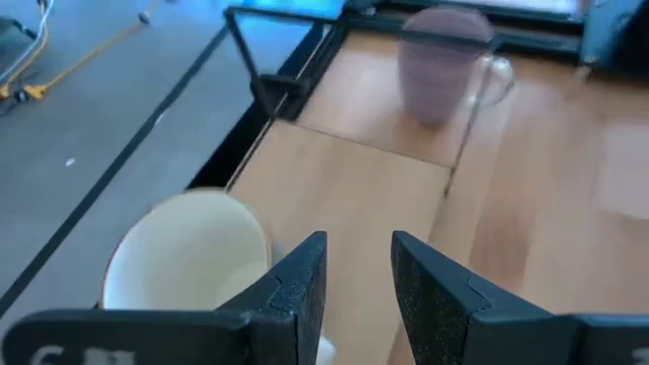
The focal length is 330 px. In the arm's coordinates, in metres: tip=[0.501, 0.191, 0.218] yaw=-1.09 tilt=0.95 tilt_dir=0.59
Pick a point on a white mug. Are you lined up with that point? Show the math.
White mug: at (193, 266)
Going straight down, the gripper lands at: (375, 338)
Offset right in the image ≈ -0.091 m
Offset up in the image ≈ 0.017 m
Image right, in the arm's axes = (cos(yaw), sin(yaw)) = (cos(-1.09), sin(-1.09)) = (0.462, -0.887)
Image up, in the arm's axes = (-sin(yaw), cos(yaw)) = (0.887, 0.462)
Move = offset right × image right + offset up × image up = -0.091 × (0.462, -0.887) + 0.017 × (0.887, 0.462) = (-0.027, 0.089) m
New position = tip + move = (0.501, 0.191) + (-0.027, 0.089) = (0.474, 0.280) m
Distance to move = √((-0.027)² + 0.089²) = 0.093 m
Lined up (within 0.02 m)? 0.093 ≥ 0.02, so no
